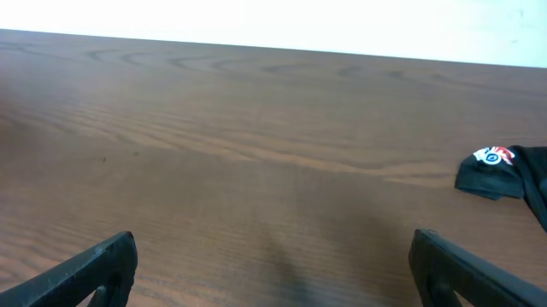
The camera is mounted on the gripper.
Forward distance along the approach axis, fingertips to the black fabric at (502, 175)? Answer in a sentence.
Only counting the approach direction, the black fabric at (502, 175) is forward of the fingertip plane by 18.3 centimeters.

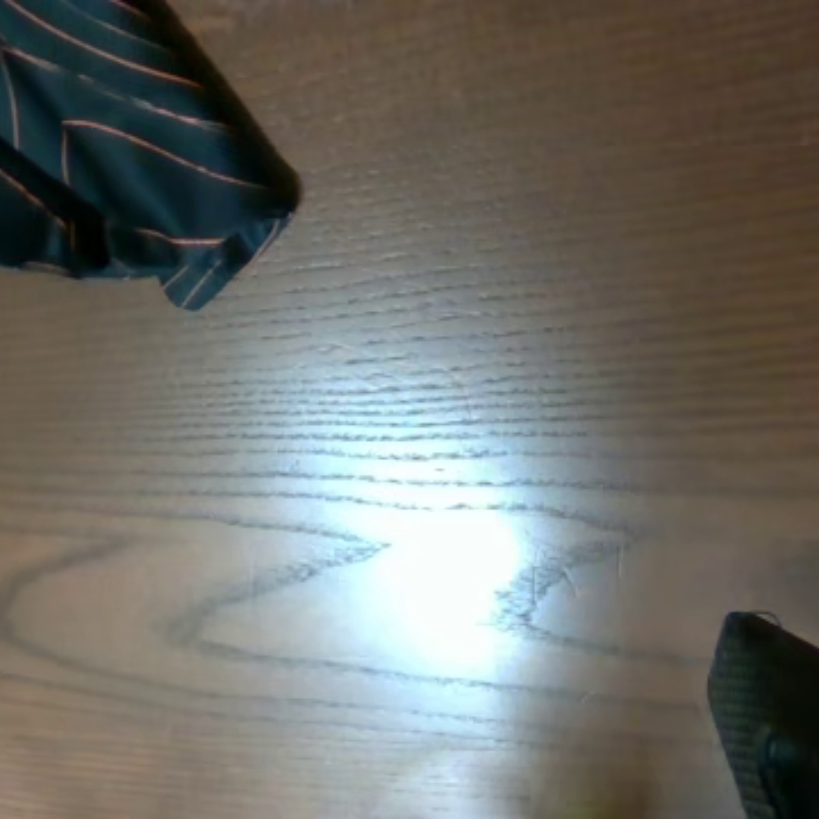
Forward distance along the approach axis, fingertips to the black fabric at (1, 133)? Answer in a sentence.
Only counting the approach direction, the black fabric at (1, 133) is forward of the fingertip plane by 19.3 centimeters.

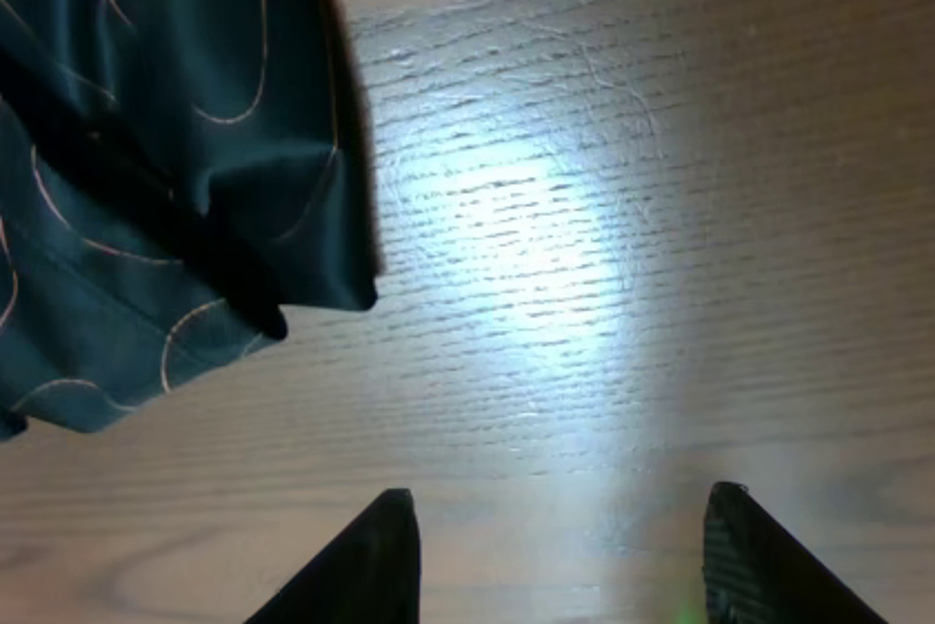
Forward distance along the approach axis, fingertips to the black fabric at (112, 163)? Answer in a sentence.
Only counting the approach direction, the black fabric at (112, 163) is forward of the fingertip plane by 10.7 centimeters.

